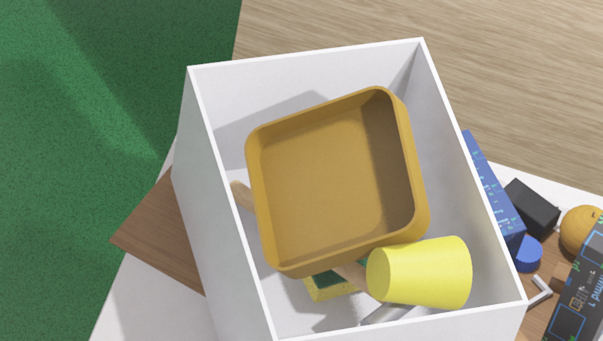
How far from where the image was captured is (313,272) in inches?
99.37

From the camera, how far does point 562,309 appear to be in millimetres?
2561

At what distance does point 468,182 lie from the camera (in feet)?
8.303

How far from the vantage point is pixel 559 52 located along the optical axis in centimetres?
301.6

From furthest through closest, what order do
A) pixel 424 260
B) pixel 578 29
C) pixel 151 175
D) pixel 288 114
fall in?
1. pixel 151 175
2. pixel 578 29
3. pixel 288 114
4. pixel 424 260

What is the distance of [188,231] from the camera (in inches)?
104.99

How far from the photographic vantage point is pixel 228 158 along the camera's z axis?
2716 mm

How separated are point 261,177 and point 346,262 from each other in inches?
6.37

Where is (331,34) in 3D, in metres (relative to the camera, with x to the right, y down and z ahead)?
(0.044, -0.199, 3.119)

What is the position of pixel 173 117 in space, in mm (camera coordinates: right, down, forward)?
(-220, -91, 3669)

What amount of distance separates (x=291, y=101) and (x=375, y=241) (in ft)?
0.885

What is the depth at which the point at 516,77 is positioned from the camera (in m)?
3.078

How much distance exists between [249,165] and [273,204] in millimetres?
57

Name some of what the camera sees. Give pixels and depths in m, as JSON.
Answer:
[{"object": "cup", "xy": [422, 273], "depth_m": 2.461}]

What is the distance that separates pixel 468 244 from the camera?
2.559 metres

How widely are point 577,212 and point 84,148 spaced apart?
3.773 ft

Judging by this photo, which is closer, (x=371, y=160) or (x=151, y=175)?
(x=371, y=160)
